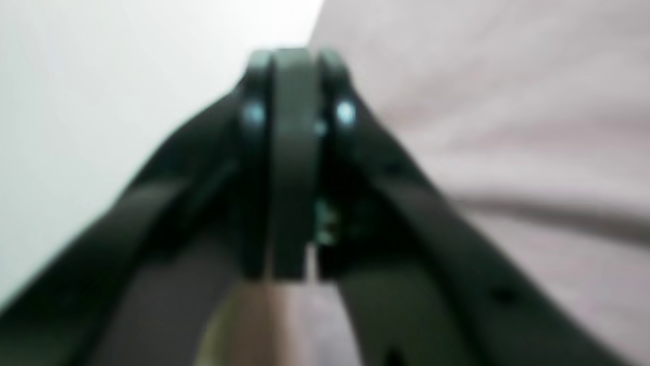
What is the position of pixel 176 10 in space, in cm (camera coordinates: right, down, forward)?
(-4.7, -5.4, 16.5)

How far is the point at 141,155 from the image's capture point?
162 mm

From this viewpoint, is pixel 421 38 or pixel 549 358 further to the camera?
pixel 421 38

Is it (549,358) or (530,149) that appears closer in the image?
(549,358)

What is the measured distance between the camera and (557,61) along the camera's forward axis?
0.17 metres

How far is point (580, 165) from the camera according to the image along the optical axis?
17.3cm

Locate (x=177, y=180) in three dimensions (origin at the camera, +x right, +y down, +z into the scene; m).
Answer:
(-0.022, 0.000, 0.081)

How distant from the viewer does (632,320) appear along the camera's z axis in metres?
0.17

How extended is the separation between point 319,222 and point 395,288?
0.084ft

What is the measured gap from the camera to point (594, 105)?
6.85 inches

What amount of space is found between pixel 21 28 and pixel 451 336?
0.16 metres

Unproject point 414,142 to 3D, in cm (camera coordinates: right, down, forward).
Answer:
(2.7, -1.3, 16.9)

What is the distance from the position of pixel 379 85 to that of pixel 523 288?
109 millimetres

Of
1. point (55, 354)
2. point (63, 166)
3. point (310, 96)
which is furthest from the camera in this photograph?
point (63, 166)

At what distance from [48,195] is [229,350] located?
0.07 meters

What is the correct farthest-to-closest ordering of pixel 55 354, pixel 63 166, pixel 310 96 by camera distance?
pixel 63 166 → pixel 310 96 → pixel 55 354

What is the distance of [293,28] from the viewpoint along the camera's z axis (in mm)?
168

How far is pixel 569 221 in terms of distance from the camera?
0.17 m

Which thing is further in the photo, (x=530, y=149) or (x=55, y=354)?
(x=530, y=149)

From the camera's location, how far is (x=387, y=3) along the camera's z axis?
0.17m

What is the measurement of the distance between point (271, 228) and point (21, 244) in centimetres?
9.9

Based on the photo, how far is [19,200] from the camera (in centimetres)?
15.9

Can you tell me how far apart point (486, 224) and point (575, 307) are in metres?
0.04
